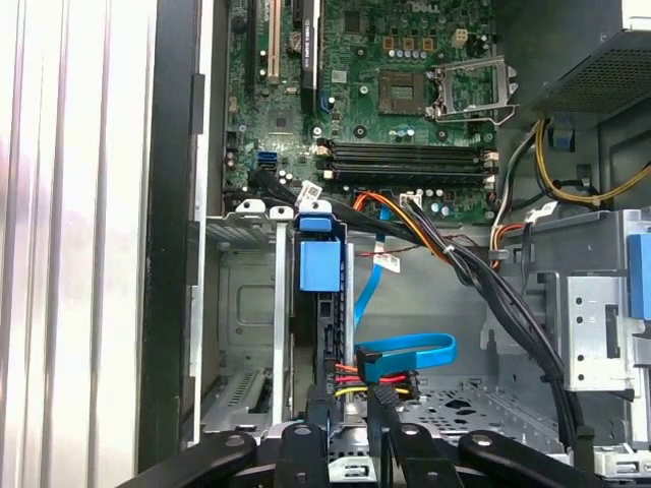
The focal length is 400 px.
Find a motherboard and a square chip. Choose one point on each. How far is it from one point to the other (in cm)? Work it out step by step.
Motherboard: pixel (338, 83), depth ≈ 36.7 cm
Square chip: pixel (401, 88), depth ≈ 36.8 cm
Offset in the image plane ≈ 5.8 cm
Depth offset = 36.8 - 36.7 = 0.1 cm
Total distance = √(offset in the image plane² + depth offset²) = √(5.8² + 0.1²) = 5.8 cm
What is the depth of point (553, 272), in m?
0.280
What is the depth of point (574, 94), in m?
0.313
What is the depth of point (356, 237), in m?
0.320
